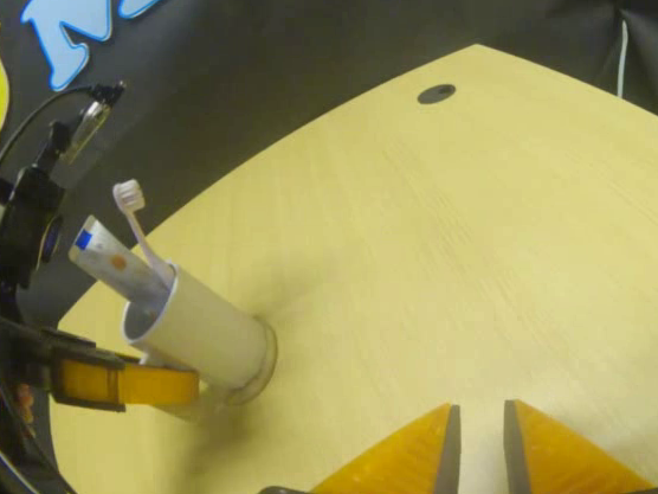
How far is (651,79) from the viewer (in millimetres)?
430

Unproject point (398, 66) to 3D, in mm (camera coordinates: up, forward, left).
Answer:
(328, 561, -87)

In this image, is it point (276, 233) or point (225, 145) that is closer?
point (276, 233)

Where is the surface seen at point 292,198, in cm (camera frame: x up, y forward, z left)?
(6.4, 45.9, 4.4)

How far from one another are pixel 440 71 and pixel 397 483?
586 millimetres

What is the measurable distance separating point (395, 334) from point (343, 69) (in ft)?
1.586

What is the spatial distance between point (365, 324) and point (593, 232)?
17.6cm

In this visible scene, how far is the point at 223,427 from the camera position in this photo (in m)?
0.282

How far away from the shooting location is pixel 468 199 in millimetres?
302

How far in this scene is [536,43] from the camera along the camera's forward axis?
505mm

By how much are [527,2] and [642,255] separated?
0.534m

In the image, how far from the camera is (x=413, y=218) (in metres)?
0.321

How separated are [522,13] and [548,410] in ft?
2.085

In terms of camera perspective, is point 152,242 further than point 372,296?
Yes

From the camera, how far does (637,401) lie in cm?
13.4

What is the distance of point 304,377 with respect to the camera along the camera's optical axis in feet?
0.882

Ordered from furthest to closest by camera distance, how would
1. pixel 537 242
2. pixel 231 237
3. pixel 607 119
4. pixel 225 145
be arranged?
pixel 225 145 > pixel 231 237 > pixel 607 119 > pixel 537 242

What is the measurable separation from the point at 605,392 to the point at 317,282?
0.787ft

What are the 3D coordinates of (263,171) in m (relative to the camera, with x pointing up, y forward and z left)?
(0.126, 0.570, 0.103)

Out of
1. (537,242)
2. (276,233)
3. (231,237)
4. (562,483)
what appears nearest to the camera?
(562,483)

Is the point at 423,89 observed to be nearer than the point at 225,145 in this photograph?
Yes

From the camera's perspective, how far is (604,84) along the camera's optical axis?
54.1 centimetres

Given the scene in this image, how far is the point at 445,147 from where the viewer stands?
37.2 centimetres
